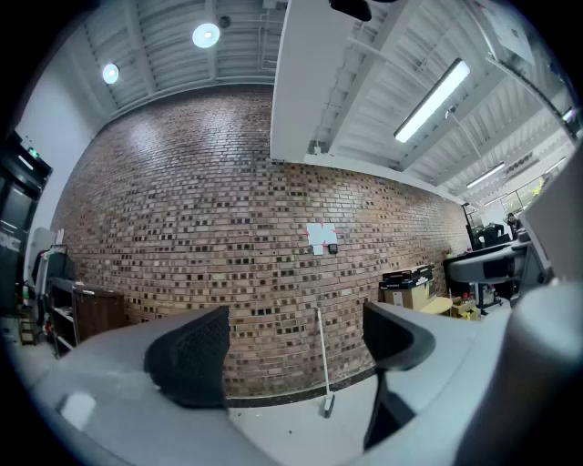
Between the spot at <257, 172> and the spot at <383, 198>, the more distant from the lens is the spot at <383, 198>.
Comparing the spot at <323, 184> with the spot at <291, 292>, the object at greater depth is the spot at <323, 184>.
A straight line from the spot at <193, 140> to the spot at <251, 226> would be 5 ft long.
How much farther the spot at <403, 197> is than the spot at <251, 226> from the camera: 2 ft.
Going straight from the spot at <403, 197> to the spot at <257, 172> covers 7 ft.
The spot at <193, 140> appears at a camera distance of 4 ft.
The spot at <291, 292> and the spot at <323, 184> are 4 ft apart.
